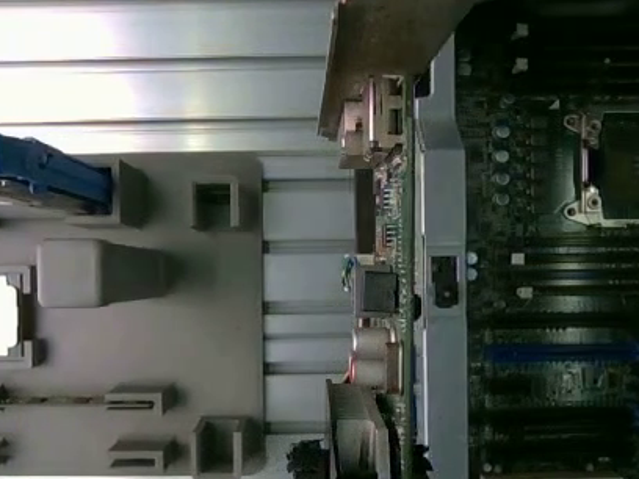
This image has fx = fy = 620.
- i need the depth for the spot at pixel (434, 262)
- 234 millimeters
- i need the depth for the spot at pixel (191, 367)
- 395 millimeters
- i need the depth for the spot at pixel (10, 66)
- 411 millimeters
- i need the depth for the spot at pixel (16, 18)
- 412 millimeters
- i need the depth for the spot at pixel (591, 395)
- 379 millimeters
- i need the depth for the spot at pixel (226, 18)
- 409 millimeters
